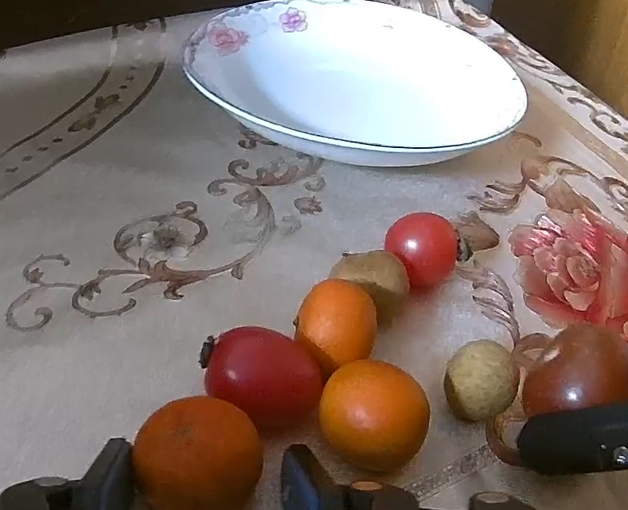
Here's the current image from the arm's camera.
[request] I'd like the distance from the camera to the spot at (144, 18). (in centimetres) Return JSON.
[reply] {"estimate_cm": 35.7}
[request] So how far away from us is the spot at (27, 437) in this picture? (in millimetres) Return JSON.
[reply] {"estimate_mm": 157}
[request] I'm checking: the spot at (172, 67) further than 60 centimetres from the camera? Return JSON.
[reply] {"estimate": false}
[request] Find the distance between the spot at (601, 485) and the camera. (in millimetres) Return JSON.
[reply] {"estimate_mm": 171}
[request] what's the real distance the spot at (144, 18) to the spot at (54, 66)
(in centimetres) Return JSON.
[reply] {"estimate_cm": 7.2}
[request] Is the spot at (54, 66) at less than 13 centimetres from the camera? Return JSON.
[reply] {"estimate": false}
